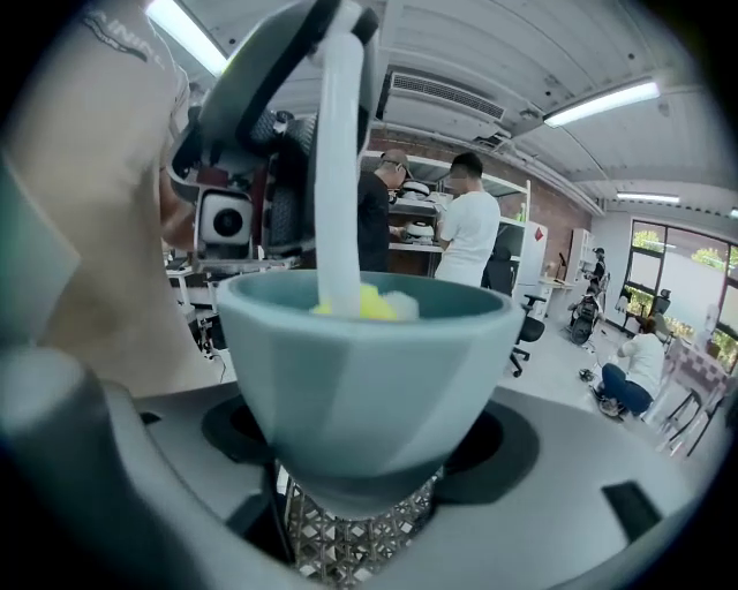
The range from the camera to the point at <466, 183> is ninety-two centimetres.
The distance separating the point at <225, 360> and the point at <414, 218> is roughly two hundred fifty centimetres.
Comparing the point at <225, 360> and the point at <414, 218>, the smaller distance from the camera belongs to the point at <225, 360>.
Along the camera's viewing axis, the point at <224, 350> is one hundred twelve centimetres out.
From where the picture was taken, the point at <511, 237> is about one hundred eighty-four centimetres away.
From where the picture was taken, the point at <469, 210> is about ninety centimetres away.
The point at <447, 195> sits one hundred fifty-nine centimetres from the camera.
